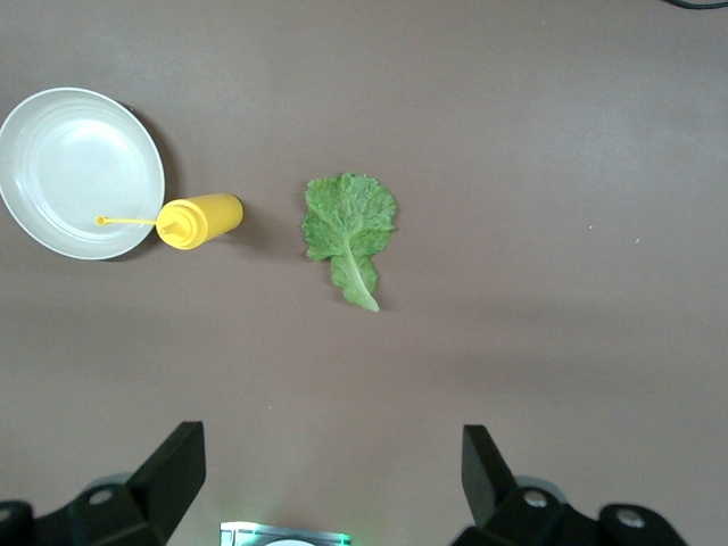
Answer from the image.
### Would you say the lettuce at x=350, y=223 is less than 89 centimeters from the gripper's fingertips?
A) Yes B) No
A

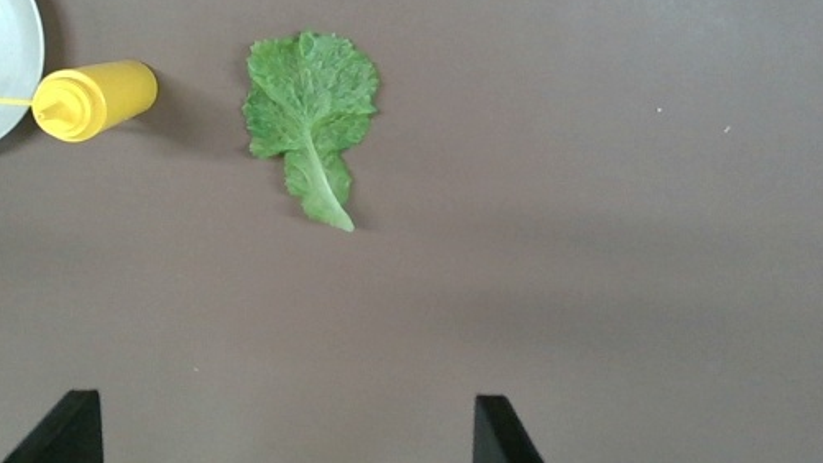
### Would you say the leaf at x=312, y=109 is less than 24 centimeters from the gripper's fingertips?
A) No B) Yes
A

